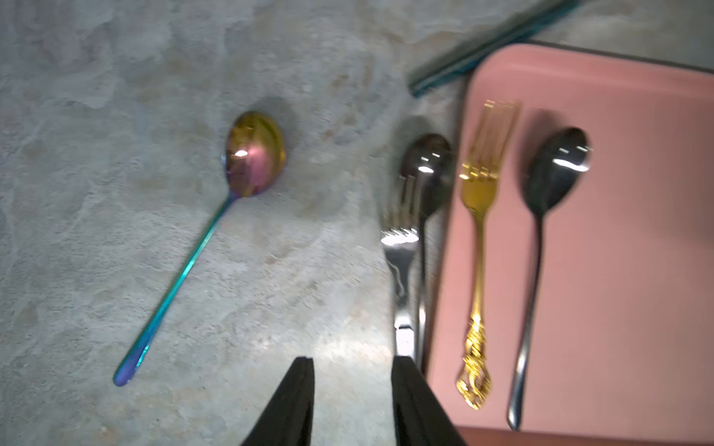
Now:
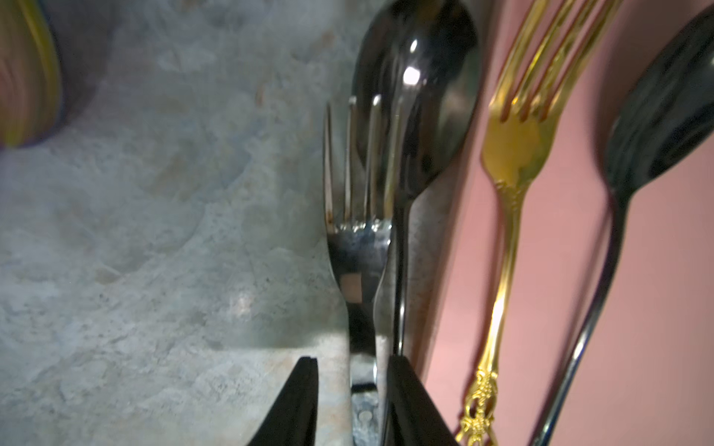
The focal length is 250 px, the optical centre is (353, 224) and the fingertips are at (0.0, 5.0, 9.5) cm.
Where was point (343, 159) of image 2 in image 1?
[393, 200]
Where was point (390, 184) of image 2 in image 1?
[416, 212]
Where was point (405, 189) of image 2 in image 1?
[424, 214]
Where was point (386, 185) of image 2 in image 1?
[414, 212]
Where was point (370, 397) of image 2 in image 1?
[407, 332]
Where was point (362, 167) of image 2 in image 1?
[402, 204]
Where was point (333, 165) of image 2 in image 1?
[388, 203]
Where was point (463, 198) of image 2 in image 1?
[452, 221]
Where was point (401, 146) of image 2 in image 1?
[421, 195]
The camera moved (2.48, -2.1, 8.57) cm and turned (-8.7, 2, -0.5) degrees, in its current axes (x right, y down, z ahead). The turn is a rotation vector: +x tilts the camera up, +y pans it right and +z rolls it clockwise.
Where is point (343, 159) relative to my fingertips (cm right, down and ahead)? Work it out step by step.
In image 1: (393, 200)
Lens distortion: small
With the camera's turn undone = (393, 200) rotated by (8.7, -2, 0.5) degrees = (385, 161)
Shift in x = 385 - 343 = 42 px
Pixels from centre = 385 - 353 = 32 px
Depth = (focal length * move right - pixels from centre * move ahead) / shift = (250 * 2.48 - 32 * 8.57) / 42 = (620 - 274.24) / 42 = 345.76 / 42 = 8.2 cm
Right of the camera = (x - centre x) * depth / focal length = (343 - 353) * 8.2 / 250 = -0.3 cm
Down from the camera = (y - centre y) * depth / focal length = (159 - 224) * 8.2 / 250 = -2.1 cm
Offset = (right, down, depth) - fingertips = (-0.3, -2.1, 8.2) - (0.0, 5.0, 9.5) = (-0.3, -7.1, -1.3) cm
Between the fingers? no
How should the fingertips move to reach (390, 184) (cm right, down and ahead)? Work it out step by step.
In image 1: (416, 212)
Lens distortion: small
With the camera's turn undone = (416, 212) rotated by (8.7, -2, 0.5) degrees = (408, 174)
Shift in x = 408 - 390 = 18 px
Pixels from centre = 408 - 353 = 55 px
Depth = (focal length * move right - pixels from centre * move ahead) / shift = (250 * 2.48 - 55 * 8.57) / 18 = (620 - 471.35) / 18 = 148.65 / 18 = 8.3 cm
Right of the camera = (x - centre x) * depth / focal length = (390 - 353) * 8.3 / 250 = 1.2 cm
Down from the camera = (y - centre y) * depth / focal length = (184 - 224) * 8.3 / 250 = -1.3 cm
Offset = (right, down, depth) - fingertips = (1.2, -1.3, 8.3) - (0.0, 5.0, 9.5) = (1.2, -6.3, -1.2) cm
Between the fingers? no
